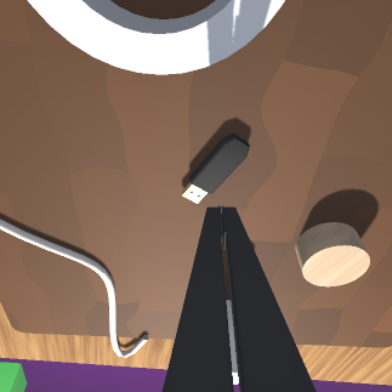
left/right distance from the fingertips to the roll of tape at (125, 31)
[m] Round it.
Roughly 0.04 m left for the roll of tape at (125, 31).

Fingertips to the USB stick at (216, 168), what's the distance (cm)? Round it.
Distance is 4 cm.

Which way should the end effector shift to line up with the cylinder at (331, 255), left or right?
Looks like right.

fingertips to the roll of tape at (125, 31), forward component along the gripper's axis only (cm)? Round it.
Close to 3 cm.

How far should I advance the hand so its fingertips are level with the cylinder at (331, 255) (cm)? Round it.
Approximately 3 cm.

